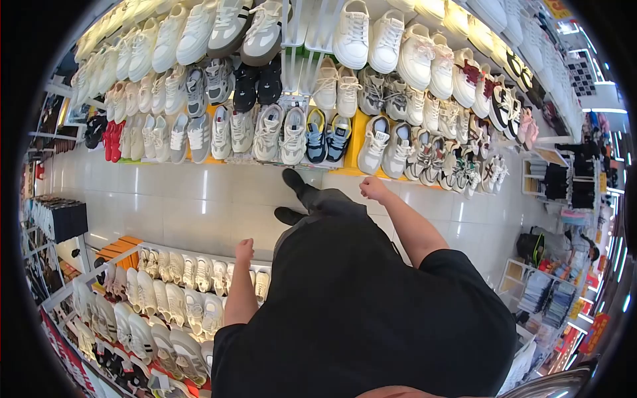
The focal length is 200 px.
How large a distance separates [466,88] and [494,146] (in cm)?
113.6

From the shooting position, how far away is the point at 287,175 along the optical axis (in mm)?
1306

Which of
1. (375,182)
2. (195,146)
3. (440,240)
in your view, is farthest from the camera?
(195,146)

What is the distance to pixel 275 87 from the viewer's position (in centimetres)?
66.9

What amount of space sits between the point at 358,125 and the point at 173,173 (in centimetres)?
199.6

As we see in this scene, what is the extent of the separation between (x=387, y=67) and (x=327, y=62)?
35.2 cm

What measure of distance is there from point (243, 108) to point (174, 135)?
0.379m

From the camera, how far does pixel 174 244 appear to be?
1.492 metres

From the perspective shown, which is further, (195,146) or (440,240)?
(195,146)

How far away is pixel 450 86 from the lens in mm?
460

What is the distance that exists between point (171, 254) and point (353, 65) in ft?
5.226

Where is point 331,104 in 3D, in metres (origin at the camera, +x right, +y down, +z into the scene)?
(0.001, -0.438, 0.739)

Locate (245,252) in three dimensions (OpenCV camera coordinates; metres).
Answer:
(-0.259, 0.120, 0.567)

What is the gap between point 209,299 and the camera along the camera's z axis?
77.1cm

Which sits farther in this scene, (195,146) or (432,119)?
(432,119)

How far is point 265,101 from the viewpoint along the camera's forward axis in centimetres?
68.4

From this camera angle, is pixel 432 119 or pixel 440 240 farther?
pixel 432 119

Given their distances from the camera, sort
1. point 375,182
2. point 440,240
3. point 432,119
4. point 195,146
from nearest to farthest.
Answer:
point 440,240 < point 375,182 < point 195,146 < point 432,119

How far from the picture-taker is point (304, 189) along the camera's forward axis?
4.021ft

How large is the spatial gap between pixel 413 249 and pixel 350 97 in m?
0.629

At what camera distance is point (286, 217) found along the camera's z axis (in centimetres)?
138.9

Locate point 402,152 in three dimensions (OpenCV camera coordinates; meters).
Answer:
(0.296, -0.250, 0.785)

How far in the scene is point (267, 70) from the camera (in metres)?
0.607
